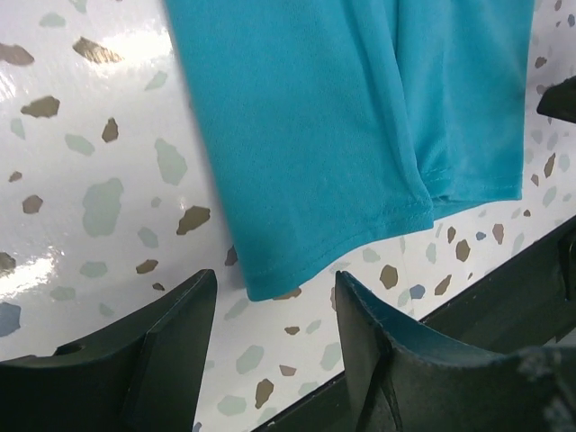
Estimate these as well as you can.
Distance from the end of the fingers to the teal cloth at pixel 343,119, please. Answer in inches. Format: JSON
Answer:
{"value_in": 3.6}
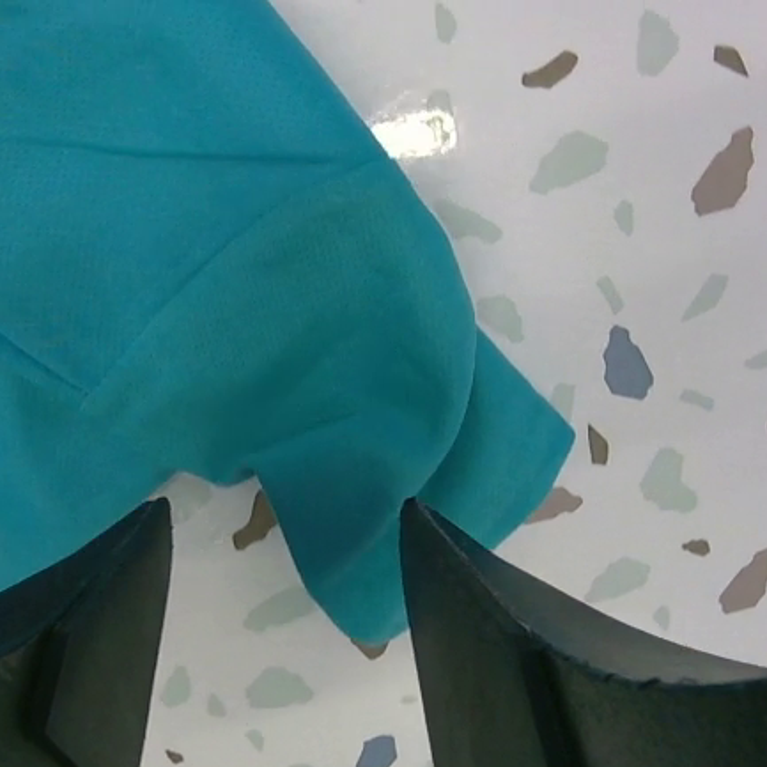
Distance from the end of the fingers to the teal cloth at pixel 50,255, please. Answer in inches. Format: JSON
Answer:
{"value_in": 3.1}
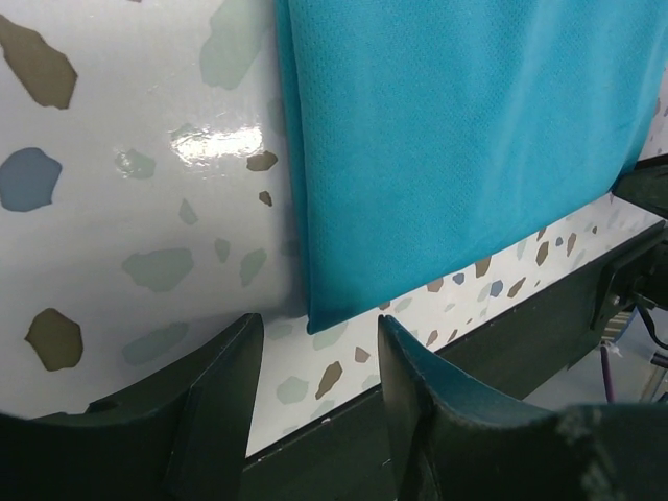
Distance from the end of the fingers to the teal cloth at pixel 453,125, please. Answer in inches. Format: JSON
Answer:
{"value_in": 3.6}
